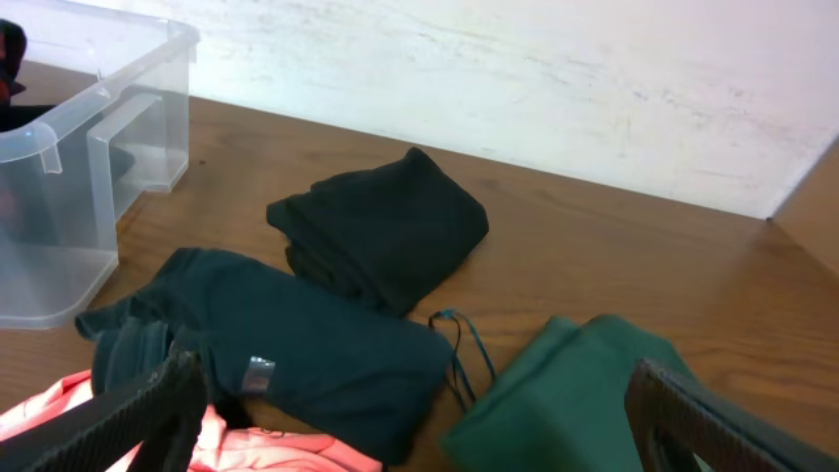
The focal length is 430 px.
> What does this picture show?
It shows a gripper's view of folded and crumpled fabric items spread on a brown surface beside a transparent bin.
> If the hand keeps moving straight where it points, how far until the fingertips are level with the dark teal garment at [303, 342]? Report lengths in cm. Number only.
12
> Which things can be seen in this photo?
A clear plastic bin, several dark folded or crumpled cloth items, a green cloth item, a pink cloth item, and two dark gripper fingers are in view.
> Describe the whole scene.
Several pieces of fabric, mostly dark with one green and one pink, lie on a brown wood-look surface in front of a white wall. A clear plastic bin with dark items inside stands at the left. The dark fingers of a gripper reach in from the bottom corners.
